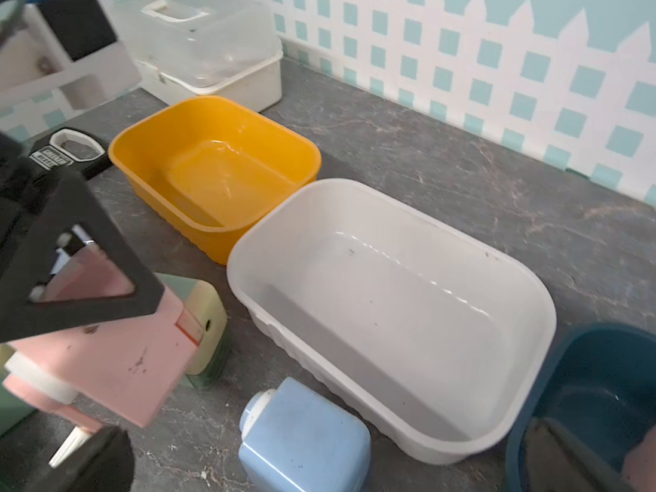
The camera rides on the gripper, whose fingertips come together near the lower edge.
- What is the separation between the fingertips and the dark blue plastic tray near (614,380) (inches)?
- 12.2 inches
